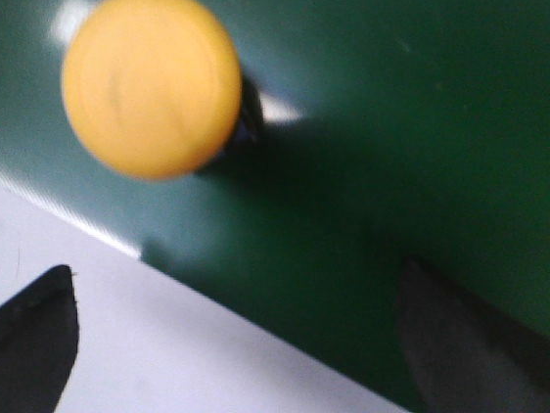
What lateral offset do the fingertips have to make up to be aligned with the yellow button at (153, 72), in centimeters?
1.9 centimeters to the left
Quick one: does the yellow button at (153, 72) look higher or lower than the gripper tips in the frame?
higher
